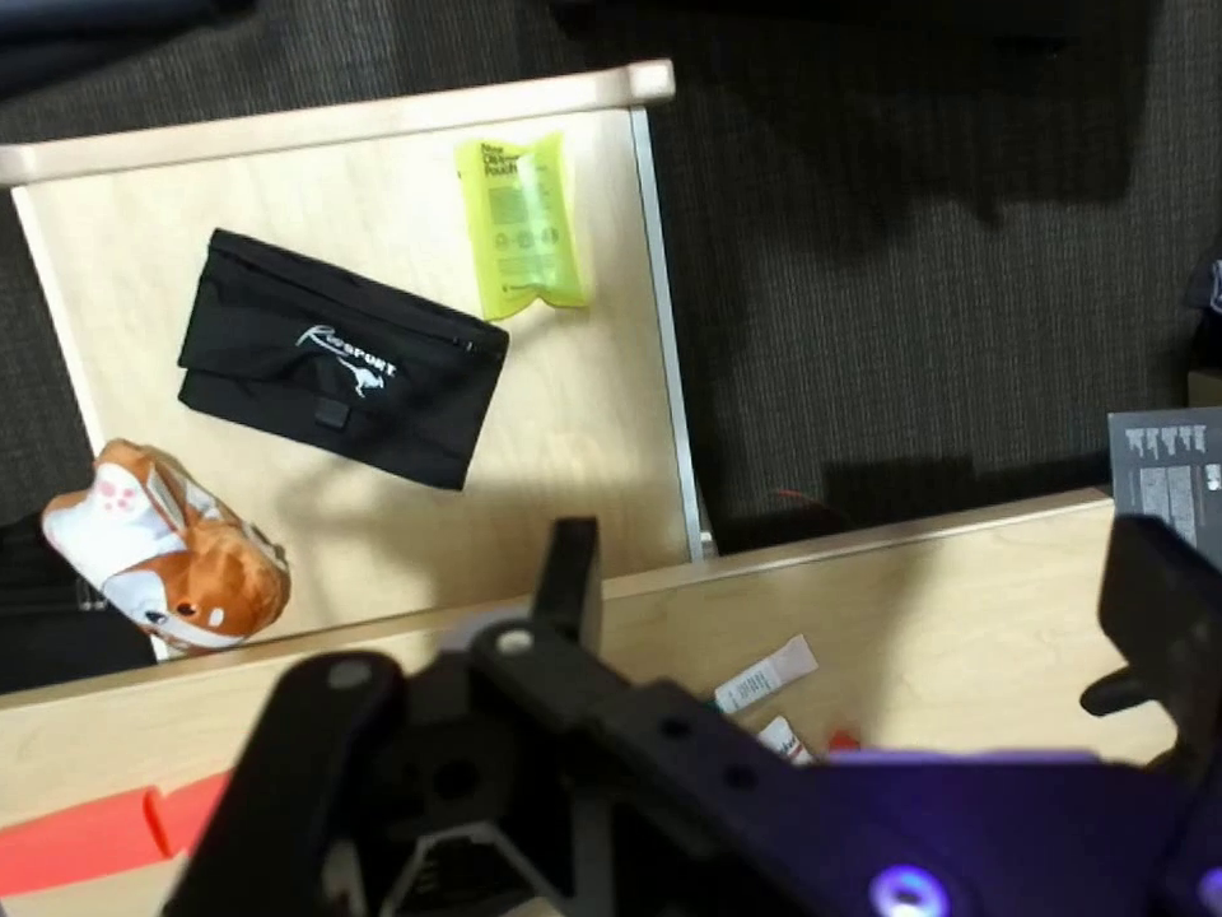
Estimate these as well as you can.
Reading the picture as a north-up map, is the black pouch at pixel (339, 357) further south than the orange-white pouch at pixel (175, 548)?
No
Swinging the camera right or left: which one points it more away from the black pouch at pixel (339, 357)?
Right
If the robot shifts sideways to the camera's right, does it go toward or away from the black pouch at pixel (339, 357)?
Away from
